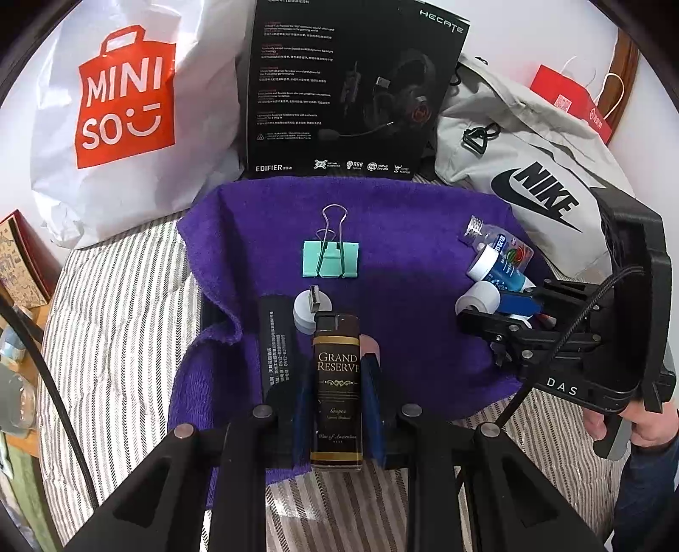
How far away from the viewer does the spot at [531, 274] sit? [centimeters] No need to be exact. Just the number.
23
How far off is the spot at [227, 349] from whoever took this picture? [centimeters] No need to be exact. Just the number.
13
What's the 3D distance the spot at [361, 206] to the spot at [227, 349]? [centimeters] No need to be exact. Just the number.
17
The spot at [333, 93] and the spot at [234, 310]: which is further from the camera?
spot at [333, 93]
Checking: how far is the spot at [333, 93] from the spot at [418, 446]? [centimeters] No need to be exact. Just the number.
27
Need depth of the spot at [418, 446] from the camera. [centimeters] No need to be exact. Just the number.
6
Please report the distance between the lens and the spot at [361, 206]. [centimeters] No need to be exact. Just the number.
23
